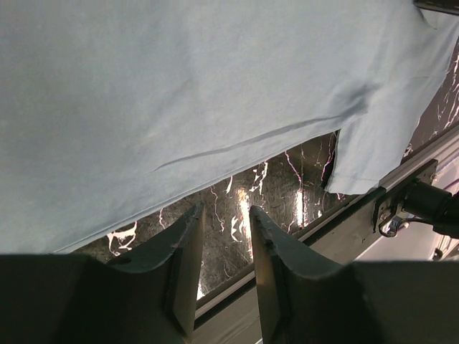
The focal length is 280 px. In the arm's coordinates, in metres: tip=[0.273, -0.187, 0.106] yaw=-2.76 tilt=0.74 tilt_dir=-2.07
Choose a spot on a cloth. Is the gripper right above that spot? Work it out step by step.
Cloth: pixel (138, 102)
Going straight down, the gripper lands at: (159, 158)
Gap right in the image ≈ -0.012 m
Gap up in the image ≈ 0.045 m
Image right, in the arm's axes = (cos(yaw), sin(yaw)) = (cos(-2.76), sin(-2.76)) = (-0.928, -0.372)
Image up, in the arm's axes = (-sin(yaw), cos(yaw)) = (0.372, -0.928)
Move = gap right × image right + gap up × image up = -0.012 × (-0.928, -0.372) + 0.045 × (0.372, -0.928) = (0.028, -0.037) m
New position = tip + move = (0.273, -0.187) + (0.028, -0.037) = (0.301, -0.224) m
Distance to move = √(0.028² + (-0.037)²) = 0.046 m
Lined up (within 0.02 m)? 0.046 ≥ 0.02, so no
